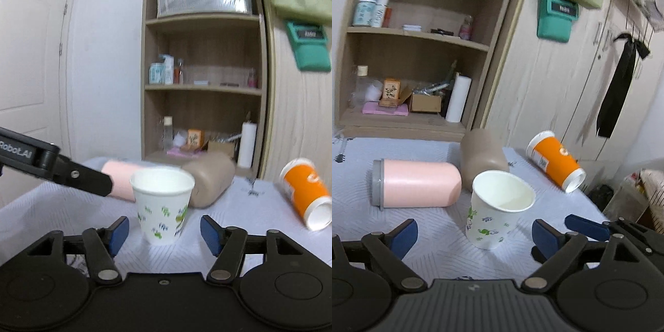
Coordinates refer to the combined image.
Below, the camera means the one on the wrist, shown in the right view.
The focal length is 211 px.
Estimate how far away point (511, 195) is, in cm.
25.2
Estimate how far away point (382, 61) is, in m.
0.732
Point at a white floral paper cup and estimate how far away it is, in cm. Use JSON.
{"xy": [499, 209], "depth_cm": 20.2}
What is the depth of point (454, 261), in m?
0.223
